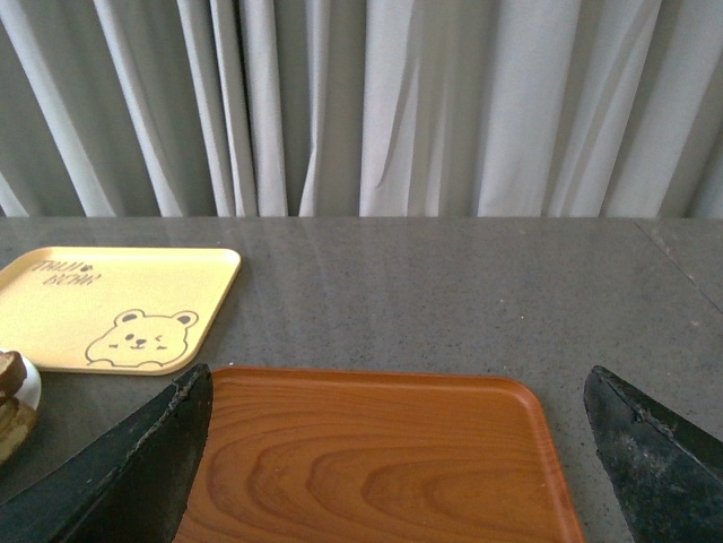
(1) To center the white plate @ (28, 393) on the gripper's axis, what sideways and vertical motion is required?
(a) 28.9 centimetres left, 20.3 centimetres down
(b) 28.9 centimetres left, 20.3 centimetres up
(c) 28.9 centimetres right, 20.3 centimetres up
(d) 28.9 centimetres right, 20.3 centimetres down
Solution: (a) 28.9 centimetres left, 20.3 centimetres down
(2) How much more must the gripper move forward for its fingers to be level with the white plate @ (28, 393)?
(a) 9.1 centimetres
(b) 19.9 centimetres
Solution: (b) 19.9 centimetres
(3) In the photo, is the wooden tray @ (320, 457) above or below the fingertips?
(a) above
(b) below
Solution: (b) below
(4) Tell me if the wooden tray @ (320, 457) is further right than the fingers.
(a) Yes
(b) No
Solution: (b) No
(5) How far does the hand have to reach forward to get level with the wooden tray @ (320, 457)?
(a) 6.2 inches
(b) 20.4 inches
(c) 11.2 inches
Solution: (a) 6.2 inches
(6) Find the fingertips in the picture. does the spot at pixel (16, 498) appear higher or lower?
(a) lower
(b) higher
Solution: (a) lower
